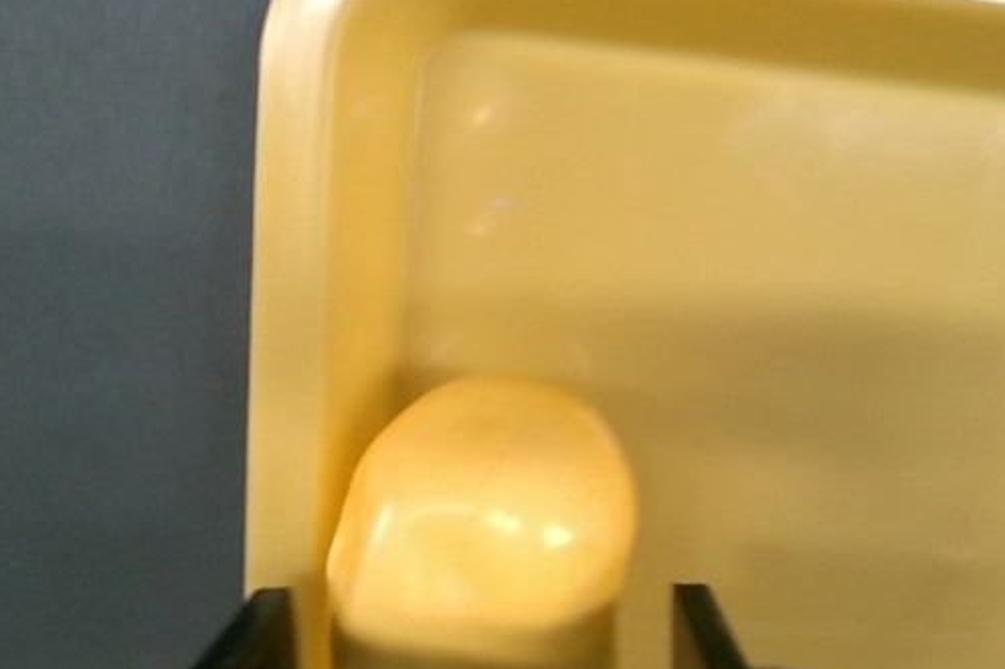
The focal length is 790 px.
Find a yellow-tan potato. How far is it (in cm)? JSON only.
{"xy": [480, 526], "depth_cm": 13.7}
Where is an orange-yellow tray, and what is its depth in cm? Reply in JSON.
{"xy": [791, 261], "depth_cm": 17.8}
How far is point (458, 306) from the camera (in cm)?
17.7
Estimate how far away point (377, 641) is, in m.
0.14
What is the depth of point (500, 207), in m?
0.17
